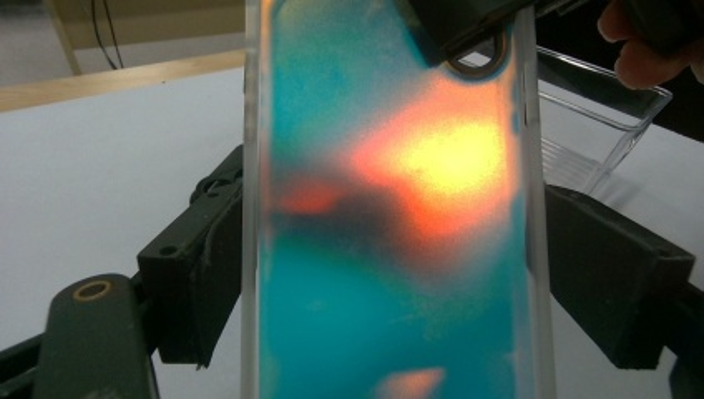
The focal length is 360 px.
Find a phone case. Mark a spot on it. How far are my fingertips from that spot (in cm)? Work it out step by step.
Where the fingertips would meet: at (384, 206), depth ≈ 11.2 cm
Phone case: at (394, 236), depth ≈ 8.1 cm
Ahead = object depth − fingertip depth = 8.1 − 11.2 = -3.1 cm
Right of the fingertips ≈ 0.0 cm
Down from the fingertips ≈ 0.6 cm
Distance = √(ahead² + right² + down²) = √((-3.1)² + 0.0² + 0.6²) = 3.2 cm
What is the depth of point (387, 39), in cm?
8.4
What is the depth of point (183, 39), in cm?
139.4
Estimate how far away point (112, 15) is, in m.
1.178
